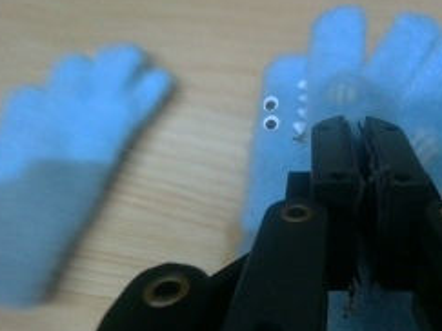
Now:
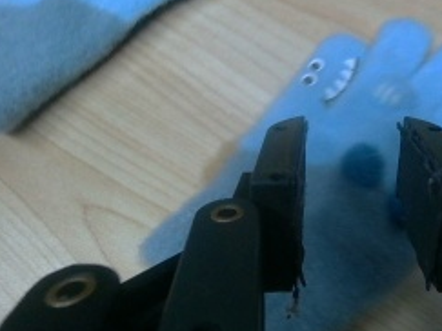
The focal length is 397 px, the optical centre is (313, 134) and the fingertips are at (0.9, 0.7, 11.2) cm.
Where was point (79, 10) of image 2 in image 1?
[63, 169]
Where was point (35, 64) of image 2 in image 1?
[43, 232]
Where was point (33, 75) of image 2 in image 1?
[46, 243]
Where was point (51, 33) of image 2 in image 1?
[48, 199]
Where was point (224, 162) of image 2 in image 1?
[235, 248]
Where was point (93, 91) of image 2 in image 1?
[103, 234]
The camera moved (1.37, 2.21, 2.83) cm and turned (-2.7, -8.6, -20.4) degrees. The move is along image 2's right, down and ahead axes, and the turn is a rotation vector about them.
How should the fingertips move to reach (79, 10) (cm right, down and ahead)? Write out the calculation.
In image 1: (63, 169)
Lens distortion: small
Corrected for the turn = (63, 169) rotated by (2.7, 8.6, 20.4) degrees = (144, 76)
Parallax in y = 76 - 10 = 66 px
Pixels from centre = 76 - 134 = -58 px
Depth = (focal length * move down - pixels from centre * move ahead) / parallax = (397 * 2.21 - (-58) * 2.83) / 66 = (877.37 - (-164.14)) / 66 = 1041.51 / 66 = 15.8 cm
Right of the camera = (x - centre x) * depth / focal length = (79 - 313) * 15.8 / 397 = -9.3 cm
Down from the camera = (y - centre y) * depth / focal length = (10 - 134) * 15.8 / 397 = -4.9 cm
From the fingertips = (right, down, depth) - fingertips = (-9.3, -4.9, 15.8) - (0.9, 0.7, 11.2) = (-10.2, -5.6, 4.6) cm
Would closing now pinch that exact spot? no
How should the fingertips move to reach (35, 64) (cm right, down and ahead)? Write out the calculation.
In image 1: (43, 232)
Lens distortion: small
Corrected for the turn = (43, 232) rotated by (2.7, 8.6, 20.4) degrees = (111, 124)
Parallax in x = 111 - 35 = 76 px
Pixels from centre = 111 - 313 = -202 px
Depth = (focal length * move right - pixels from centre * move ahead) / parallax = (397 * 1.37 - (-202) * 2.83) / 76 = (543.89 - (-571.66)) / 76 = 1115.55 / 76 = 14.7 cm
Right of the camera = (x - centre x) * depth / focal length = (35 - 313) * 14.7 / 397 = -10.3 cm
Down from the camera = (y - centre y) * depth / focal length = (64 - 134) * 14.7 / 397 = -2.6 cm
From the fingertips = (right, down, depth) - fingertips = (-10.3, -2.6, 14.7) - (0.9, 0.7, 11.2) = (-11.2, -3.3, 3.5) cm
Would closing now pinch that exact spot? no
